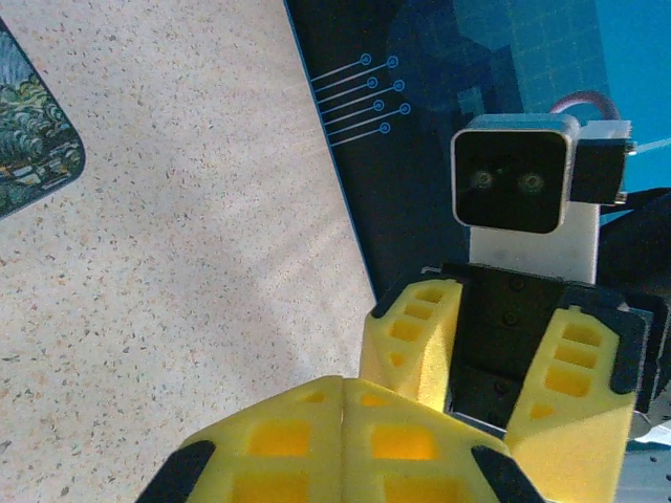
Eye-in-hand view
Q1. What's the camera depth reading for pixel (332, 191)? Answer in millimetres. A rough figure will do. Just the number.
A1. 628

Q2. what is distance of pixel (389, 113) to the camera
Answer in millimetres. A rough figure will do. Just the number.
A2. 660

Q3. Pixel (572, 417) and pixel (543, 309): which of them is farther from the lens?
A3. pixel (543, 309)

